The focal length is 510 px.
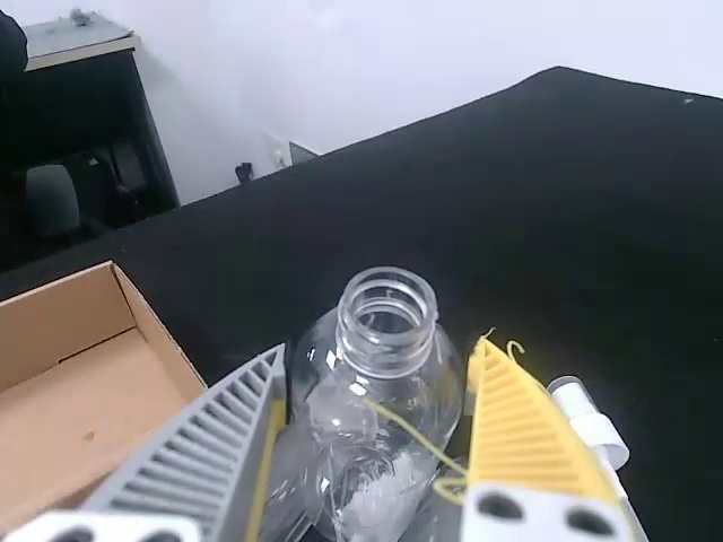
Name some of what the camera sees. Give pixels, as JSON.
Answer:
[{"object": "clear bottle", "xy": [384, 329]}]

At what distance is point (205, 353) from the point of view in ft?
1.064

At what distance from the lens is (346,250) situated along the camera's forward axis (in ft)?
1.335

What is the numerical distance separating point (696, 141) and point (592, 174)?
12.8 centimetres

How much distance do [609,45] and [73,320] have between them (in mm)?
695

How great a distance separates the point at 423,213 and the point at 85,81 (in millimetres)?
1330

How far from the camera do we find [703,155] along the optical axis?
0.477m

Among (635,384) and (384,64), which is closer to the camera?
(635,384)

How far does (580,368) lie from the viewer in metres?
0.285

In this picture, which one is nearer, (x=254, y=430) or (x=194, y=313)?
(x=254, y=430)

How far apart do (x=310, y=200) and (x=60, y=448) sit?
0.958 ft

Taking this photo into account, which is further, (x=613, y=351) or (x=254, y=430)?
(x=613, y=351)

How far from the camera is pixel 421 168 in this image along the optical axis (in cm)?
51.9

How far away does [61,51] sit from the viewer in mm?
1317

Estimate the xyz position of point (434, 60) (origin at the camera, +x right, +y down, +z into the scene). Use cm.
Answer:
(15.3, -36.1, 90.7)

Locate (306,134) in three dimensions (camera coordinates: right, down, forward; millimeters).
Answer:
(-111, -349, 1379)

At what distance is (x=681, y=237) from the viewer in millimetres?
377

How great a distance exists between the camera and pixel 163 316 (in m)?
0.360
